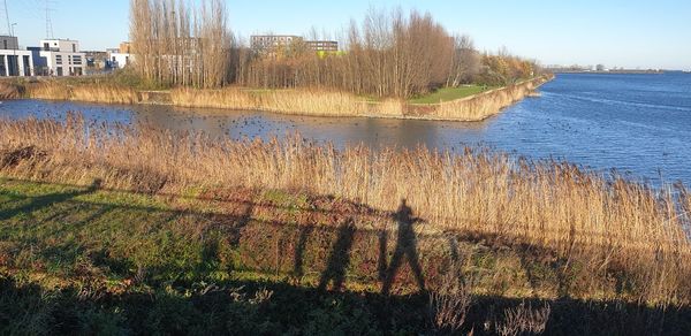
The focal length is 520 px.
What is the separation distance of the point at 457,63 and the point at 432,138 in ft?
116

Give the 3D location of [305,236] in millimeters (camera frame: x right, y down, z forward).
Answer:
(-543, 936, 7102)

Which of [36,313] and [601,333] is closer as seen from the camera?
[36,313]

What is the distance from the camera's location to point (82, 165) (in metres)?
10.2

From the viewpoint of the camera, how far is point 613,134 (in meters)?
24.5

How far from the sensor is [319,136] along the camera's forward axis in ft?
71.1

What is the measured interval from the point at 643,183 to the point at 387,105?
2243 cm

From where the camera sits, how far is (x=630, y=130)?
26000 millimetres

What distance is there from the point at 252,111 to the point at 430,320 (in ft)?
92.5

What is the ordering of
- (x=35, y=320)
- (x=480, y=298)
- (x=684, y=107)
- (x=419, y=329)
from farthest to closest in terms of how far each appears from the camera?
(x=684, y=107)
(x=480, y=298)
(x=419, y=329)
(x=35, y=320)

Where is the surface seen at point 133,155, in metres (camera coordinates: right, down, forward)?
(-4.60, -0.26, 11.25)

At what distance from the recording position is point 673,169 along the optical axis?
52.2 ft

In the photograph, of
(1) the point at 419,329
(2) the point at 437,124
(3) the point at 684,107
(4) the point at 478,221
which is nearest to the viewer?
(1) the point at 419,329

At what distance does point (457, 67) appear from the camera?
181ft

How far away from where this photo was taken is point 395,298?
5930 mm

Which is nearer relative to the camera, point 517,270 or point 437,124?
point 517,270

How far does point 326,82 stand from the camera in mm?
37750

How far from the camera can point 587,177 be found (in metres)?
8.47

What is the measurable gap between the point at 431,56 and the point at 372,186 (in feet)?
98.6

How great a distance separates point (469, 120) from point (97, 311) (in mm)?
26490

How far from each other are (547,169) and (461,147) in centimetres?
992

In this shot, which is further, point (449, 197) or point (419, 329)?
point (449, 197)

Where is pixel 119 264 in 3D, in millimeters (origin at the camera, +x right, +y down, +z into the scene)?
(-2579, 1096, 5922)
